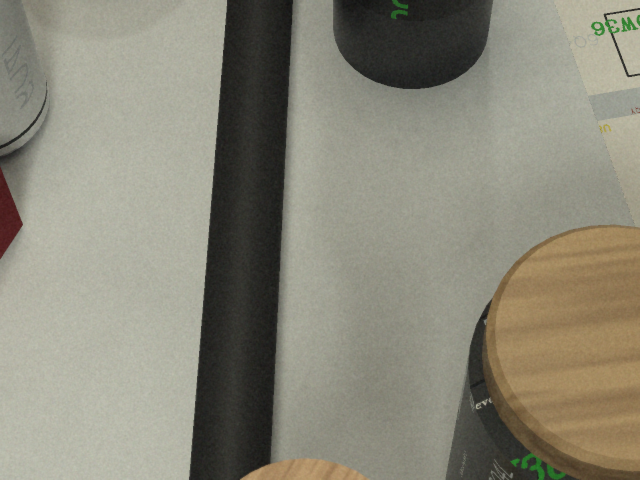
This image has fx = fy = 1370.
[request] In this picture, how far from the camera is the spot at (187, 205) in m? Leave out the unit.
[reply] 0.489
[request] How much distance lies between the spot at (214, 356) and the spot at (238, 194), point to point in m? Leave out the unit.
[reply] 0.060
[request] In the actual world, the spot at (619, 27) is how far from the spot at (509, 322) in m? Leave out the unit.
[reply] 0.232
